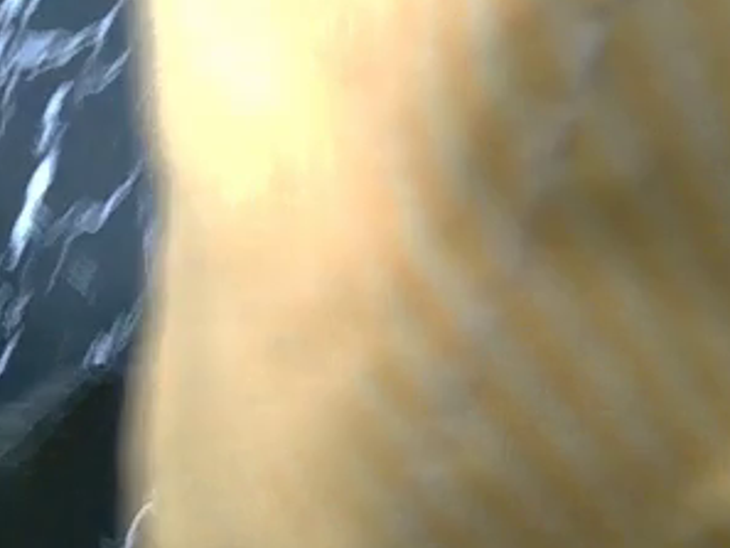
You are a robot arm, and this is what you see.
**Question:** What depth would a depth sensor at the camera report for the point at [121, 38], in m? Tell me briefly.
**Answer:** It's roughly 0.350m from the lens.

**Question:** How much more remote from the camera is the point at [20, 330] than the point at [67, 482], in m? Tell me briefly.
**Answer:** About 0.232m further away.

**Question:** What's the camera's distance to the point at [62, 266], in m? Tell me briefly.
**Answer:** It's about 0.359m away.

